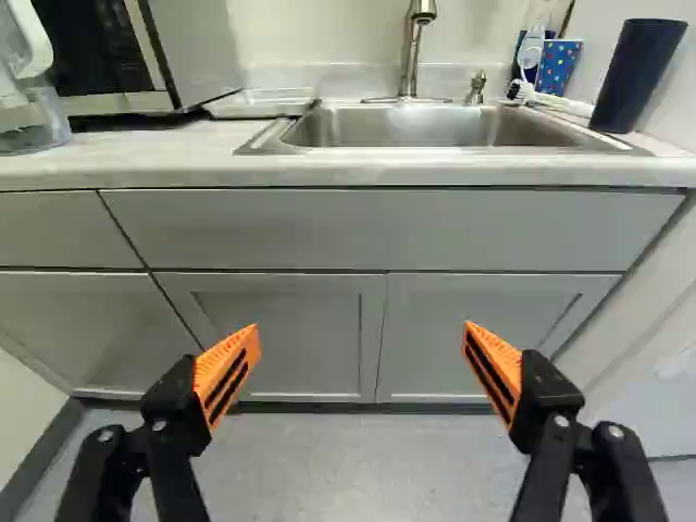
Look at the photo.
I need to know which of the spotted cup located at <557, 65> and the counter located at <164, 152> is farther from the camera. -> The spotted cup.
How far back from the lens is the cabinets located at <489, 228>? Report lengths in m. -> 0.417 meters.
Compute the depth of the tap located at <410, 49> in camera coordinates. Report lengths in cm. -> 64.4 centimeters.
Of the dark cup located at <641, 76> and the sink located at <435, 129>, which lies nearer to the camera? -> The dark cup.
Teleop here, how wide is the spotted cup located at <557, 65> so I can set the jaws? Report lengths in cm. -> 8.2 centimeters.
